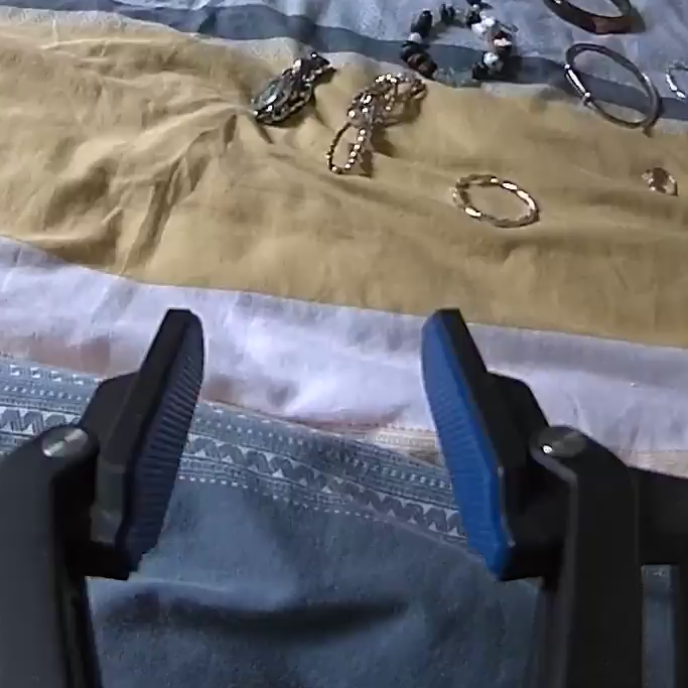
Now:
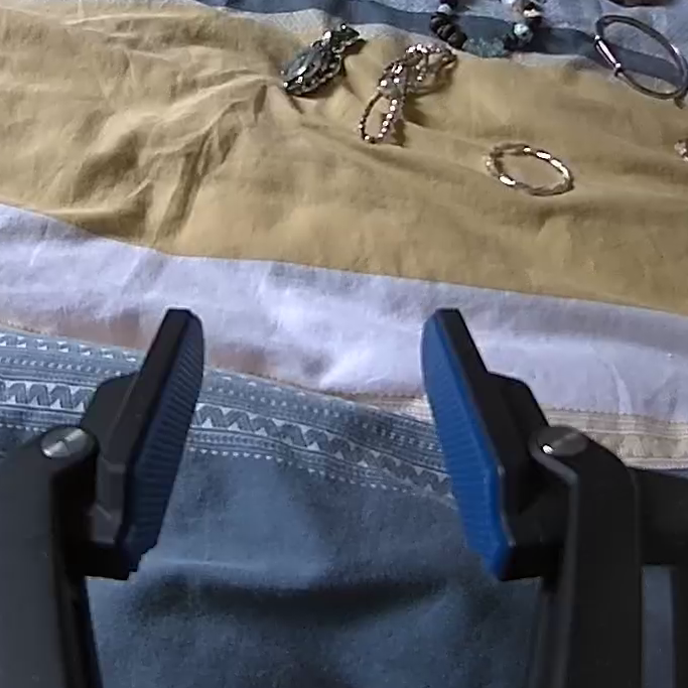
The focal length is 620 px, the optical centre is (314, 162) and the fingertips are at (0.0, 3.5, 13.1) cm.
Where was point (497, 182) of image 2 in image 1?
[463, 213]
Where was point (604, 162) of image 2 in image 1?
[571, 193]
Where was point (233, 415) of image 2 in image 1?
[200, 442]
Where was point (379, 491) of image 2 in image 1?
[342, 517]
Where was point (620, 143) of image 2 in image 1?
[586, 174]
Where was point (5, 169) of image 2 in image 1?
out of view
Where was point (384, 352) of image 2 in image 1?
[348, 382]
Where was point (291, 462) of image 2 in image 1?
[257, 489]
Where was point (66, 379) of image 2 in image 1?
[39, 404]
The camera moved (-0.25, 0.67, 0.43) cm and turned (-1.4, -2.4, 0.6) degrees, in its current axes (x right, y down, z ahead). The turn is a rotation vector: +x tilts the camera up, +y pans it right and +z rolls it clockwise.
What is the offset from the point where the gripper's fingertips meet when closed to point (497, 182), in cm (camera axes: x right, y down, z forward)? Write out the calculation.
Same point in image 1: (463, 213)
Lens distortion: small
With the camera's turn undone = (463, 213) rotated by (1.4, 2.4, -0.6) degrees = (491, 197)
Disparity in y = 197 - 182 = 15 px
Pixels from centre = 197 - 162 = 35 px
Depth = (focal length · move down - pixels from centre · move ahead) / disparity = (620 · 0.67 - 35 · 0.43) / 15 = (415.4 - 15.05) / 15 = 400.35 / 15 = 26.7 cm
Right of the camera ≈ 8.1 cm
Down from the camera ≈ 0.9 cm
From the fingertips = (right, down, depth) - fingertips = (8.1, 0.9, 26.7) - (0.0, 3.5, 13.1) = (8.1, -2.6, 13.6) cm
Would closing now pinch that exact spot? no
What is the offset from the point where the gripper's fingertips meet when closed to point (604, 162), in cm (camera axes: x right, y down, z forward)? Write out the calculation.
Same point in image 1: (571, 193)
Lens distortion: too large to triangulate
Depth ≈ 27.1 cm
Right of the camera ≈ 13.8 cm
Down from the camera ≈ 0.0 cm
From the fingertips = (right, down, depth) - fingertips = (13.8, 0.0, 27.1) - (0.0, 3.5, 13.1) = (13.8, -3.5, 14.0) cm
Would closing now pinch that exact spot? no
